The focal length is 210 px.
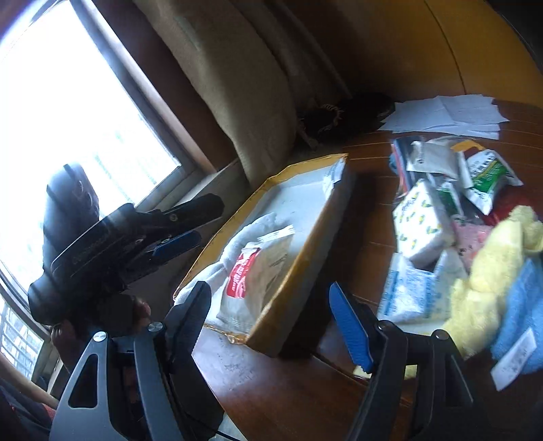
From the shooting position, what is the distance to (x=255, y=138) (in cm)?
40.3

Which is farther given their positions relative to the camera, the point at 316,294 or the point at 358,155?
the point at 358,155

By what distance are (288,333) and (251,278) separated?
0.069 m

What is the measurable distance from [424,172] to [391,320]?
0.141 metres

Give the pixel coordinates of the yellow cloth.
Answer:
(489, 282)

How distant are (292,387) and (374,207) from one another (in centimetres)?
23.0

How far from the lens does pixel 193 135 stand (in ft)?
1.366

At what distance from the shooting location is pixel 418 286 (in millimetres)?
121

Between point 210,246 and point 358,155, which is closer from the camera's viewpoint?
point 210,246

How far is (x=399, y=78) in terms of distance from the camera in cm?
40.6

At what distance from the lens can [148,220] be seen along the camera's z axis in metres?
0.089

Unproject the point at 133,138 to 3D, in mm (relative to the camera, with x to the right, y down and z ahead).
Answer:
(-369, -244, 436)

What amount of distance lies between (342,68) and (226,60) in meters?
0.412

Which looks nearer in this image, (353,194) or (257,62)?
(353,194)

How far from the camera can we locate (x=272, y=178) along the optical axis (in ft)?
1.363

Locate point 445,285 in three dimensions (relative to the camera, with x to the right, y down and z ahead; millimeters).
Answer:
(120, 39, 102)

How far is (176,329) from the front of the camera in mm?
70

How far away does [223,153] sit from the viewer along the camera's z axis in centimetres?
45.7
